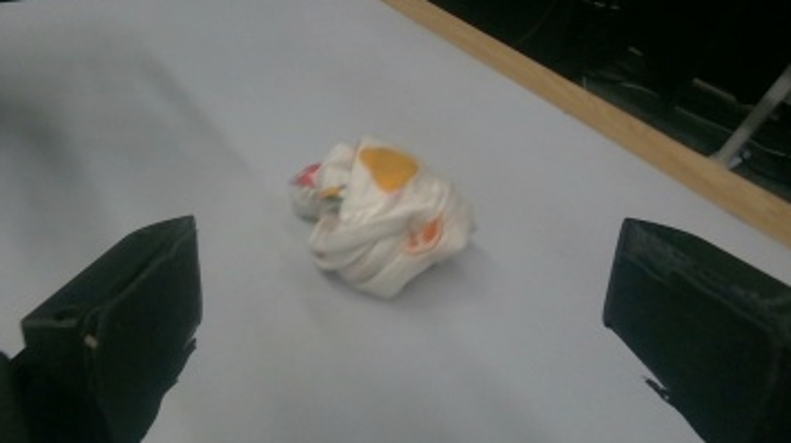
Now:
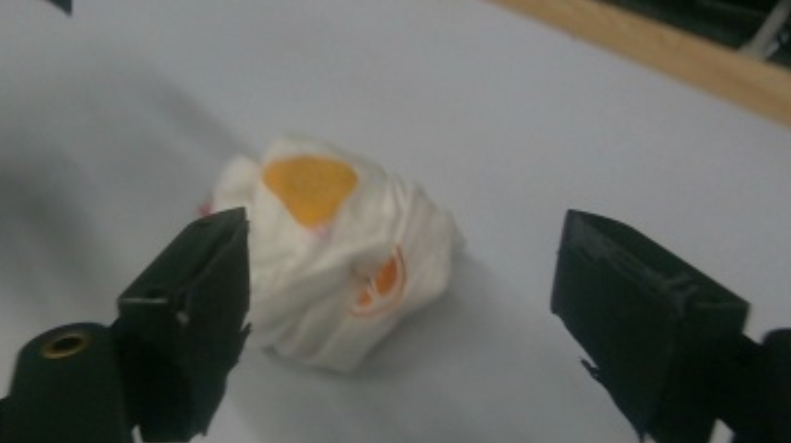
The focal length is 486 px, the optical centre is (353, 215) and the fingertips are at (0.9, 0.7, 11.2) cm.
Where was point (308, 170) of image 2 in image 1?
[388, 157]
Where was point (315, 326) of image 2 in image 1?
[379, 255]
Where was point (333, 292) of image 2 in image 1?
[394, 235]
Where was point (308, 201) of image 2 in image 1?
[387, 175]
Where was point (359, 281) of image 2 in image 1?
[410, 233]
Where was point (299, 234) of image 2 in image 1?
[380, 194]
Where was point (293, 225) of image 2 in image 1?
[376, 188]
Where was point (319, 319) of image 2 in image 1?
[382, 251]
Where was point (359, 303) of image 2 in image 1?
[410, 245]
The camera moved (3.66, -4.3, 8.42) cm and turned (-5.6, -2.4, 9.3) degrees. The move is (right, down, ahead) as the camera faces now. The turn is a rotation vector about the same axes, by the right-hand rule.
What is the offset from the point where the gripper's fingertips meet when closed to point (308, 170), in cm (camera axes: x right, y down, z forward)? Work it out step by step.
Same point in image 1: (388, 157)
Lens distortion: small
With the camera's turn undone = (388, 157) rotated by (5.6, 2.4, -9.3) degrees = (395, 101)
Shift in x = 395 - 308 = 87 px
Pixels from centre = 395 - 353 = 42 px
Depth = (focal length * move right - pixels from centre * move ahead) / shift = (486 * 3.66 - 42 * 8.42) / 87 = (1778.76 - 353.64) / 87 = 1425.12 / 87 = 16.4 cm
Right of the camera = (x - centre x) * depth / focal length = (308 - 353) * 16.4 / 486 = -1.5 cm
Down from the camera = (y - centre y) * depth / focal length = (170 - 215) * 16.4 / 486 = -1.5 cm
Offset = (right, down, depth) - fingertips = (-1.5, -1.5, 16.4) - (0.9, 0.7, 11.2) = (-2.4, -2.2, 5.2) cm
Between the fingers? no
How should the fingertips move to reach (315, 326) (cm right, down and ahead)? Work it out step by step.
Same point in image 1: (379, 255)
Lens distortion: small
With the camera's turn undone = (379, 255) rotated by (5.6, 2.4, -9.3) degrees = (402, 201)
Shift in y = 201 - 326 = -125 px
Pixels from centre = 201 - 215 = -14 px
Depth = (focal length * move down - pixels from centre * move ahead) / shift = (486 * (-4.3) - (-14) * 8.42) / (-125) = (-2089.8 - (-117.88)) / (-125) = -1971.92 / (-125) = 15.8 cm
Right of the camera = (x - centre x) * depth / focal length = (315 - 353) * 15.8 / 486 = -1.2 cm
Down from the camera = (y - centre y) * depth / focal length = (326 - 215) * 15.8 / 486 = 3.6 cm
Offset = (right, down, depth) - fingertips = (-1.2, 3.6, 15.8) - (0.9, 0.7, 11.2) = (-2.1, 2.9, 4.6) cm
Between the fingers? no
